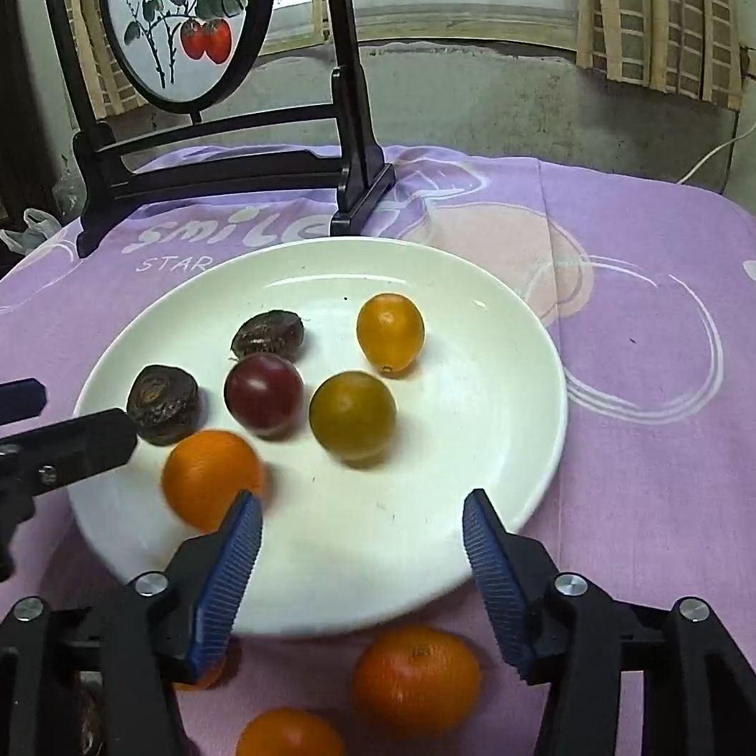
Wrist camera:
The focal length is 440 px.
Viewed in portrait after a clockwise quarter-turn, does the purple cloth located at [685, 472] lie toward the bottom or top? Bottom.
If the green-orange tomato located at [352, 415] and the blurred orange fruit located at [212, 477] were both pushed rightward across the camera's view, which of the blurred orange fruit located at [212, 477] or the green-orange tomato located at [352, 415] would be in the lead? The green-orange tomato.
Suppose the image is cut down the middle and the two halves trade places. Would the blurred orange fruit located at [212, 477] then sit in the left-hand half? No.
